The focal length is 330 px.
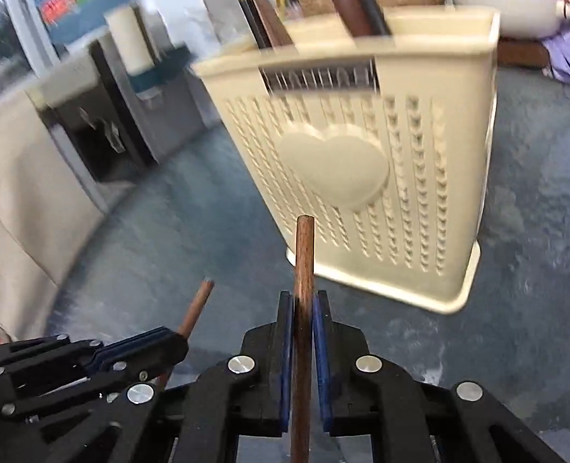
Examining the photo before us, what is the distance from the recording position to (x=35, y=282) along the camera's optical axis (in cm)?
77.9

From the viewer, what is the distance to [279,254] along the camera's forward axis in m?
0.260

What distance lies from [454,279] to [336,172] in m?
0.086

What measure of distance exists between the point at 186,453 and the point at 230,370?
0.096ft

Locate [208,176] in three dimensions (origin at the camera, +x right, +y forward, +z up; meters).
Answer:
(-0.096, 0.396, 0.067)

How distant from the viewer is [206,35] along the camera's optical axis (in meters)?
0.755

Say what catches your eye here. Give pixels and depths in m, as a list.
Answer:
- cream holder (355, 170): 0.138 m

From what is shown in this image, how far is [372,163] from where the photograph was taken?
13.0cm

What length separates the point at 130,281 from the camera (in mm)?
295

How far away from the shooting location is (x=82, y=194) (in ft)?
3.050

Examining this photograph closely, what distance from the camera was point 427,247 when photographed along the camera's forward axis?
0.502ft

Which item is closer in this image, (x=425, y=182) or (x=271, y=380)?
(x=271, y=380)

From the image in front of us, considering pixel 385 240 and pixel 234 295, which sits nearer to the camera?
pixel 385 240

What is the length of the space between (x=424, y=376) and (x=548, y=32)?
0.725 metres

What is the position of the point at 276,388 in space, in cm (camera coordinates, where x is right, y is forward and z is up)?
(-0.3, 7.5, -3.9)

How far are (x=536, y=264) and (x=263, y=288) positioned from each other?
0.198 meters

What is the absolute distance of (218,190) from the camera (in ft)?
1.189

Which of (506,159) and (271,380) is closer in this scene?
(271,380)
